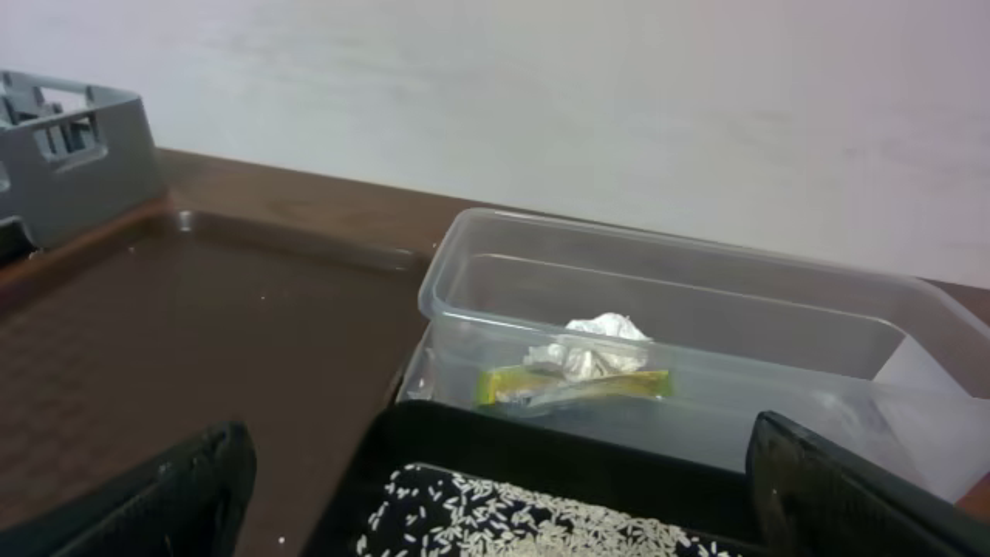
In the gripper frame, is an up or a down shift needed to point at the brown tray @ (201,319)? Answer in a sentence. It's down in the gripper's frame.
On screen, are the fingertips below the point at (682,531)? No.
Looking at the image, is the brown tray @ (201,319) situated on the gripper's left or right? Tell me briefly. From what I can see, left.
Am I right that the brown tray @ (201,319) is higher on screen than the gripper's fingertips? Yes.
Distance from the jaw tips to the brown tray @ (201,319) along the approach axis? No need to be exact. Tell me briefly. About 25 centimeters, forward only.
